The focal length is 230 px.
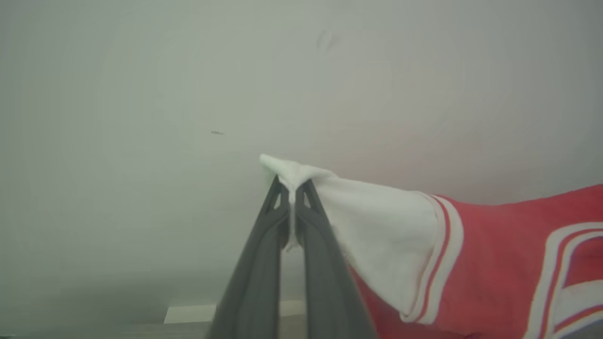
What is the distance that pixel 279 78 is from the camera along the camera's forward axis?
0.774 feet

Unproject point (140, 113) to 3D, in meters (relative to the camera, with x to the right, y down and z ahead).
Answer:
(-0.174, -0.053, 0.247)

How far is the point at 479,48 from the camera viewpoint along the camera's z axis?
0.751 feet

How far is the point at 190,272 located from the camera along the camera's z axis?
361mm

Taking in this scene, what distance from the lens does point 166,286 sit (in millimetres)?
367

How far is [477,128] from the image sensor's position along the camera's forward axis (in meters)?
0.272

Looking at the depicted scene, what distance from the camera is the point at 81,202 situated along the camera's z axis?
29.8 centimetres

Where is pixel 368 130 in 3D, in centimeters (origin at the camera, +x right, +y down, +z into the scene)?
(7.9, -3.7, 26.7)

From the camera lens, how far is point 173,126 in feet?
0.838

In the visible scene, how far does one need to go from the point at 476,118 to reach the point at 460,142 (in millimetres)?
33

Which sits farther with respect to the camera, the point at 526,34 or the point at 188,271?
the point at 188,271

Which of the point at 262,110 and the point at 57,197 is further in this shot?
the point at 57,197

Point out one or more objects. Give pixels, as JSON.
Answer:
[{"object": "garment", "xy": [494, 254]}]

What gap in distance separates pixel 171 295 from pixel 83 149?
0.863 feet

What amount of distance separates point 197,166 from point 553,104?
0.439 metres

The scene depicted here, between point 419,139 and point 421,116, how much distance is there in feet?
0.093

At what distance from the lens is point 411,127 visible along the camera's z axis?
26.8 centimetres
